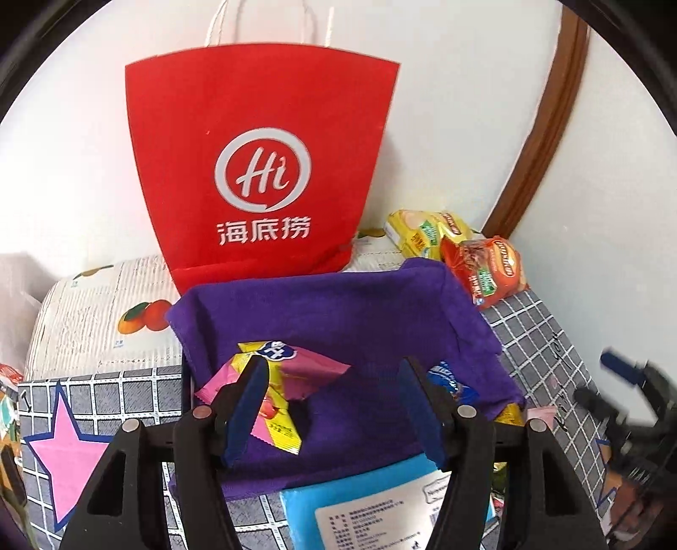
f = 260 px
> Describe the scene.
A purple cloth lies on a table with a grey checked cover, with a few colourful packets on and around it. A red bag with a round white logo stands behind it against a white wall. Black gripper jaws reach in from the bottom of the view.
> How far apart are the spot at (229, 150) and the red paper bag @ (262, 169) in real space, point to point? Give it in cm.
About 3.5 cm apart.
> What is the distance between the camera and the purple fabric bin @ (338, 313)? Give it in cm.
Depth: 30.1 cm.
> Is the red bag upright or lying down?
Standing upright
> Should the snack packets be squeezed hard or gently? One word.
Gently
